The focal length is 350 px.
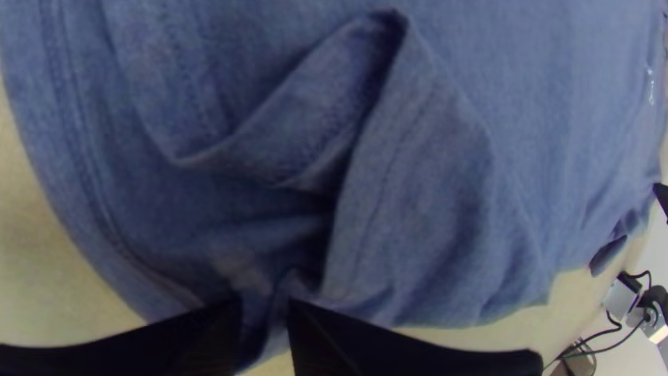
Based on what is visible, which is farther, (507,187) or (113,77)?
(507,187)

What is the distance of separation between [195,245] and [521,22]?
0.155 metres

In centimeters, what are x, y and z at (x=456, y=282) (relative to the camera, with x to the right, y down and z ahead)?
(5.1, 3.6, 13.0)

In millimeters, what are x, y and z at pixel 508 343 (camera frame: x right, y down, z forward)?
(156, 124, 246)

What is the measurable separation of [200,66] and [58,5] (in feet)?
0.136

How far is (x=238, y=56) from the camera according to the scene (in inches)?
3.12

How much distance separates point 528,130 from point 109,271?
0.176 meters

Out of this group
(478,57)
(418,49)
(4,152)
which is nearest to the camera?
(4,152)

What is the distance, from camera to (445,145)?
4.43 inches

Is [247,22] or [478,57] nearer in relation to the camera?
[247,22]

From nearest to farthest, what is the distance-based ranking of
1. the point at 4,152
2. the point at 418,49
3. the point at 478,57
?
the point at 4,152, the point at 418,49, the point at 478,57

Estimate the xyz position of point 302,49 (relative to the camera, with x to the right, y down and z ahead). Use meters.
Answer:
(-0.007, -0.036, 0.085)

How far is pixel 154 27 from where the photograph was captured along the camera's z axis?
0.223 feet

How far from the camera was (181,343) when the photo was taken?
55 mm

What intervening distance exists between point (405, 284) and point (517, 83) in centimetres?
9.7

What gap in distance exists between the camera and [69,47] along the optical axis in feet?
0.197

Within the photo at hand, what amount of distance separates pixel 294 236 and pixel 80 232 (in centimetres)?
6.3

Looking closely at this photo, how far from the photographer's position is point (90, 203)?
7.3cm

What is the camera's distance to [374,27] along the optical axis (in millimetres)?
90

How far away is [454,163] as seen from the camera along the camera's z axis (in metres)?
0.117

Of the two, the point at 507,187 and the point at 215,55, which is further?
the point at 507,187

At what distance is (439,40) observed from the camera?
10.5 centimetres

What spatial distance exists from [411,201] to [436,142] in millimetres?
21
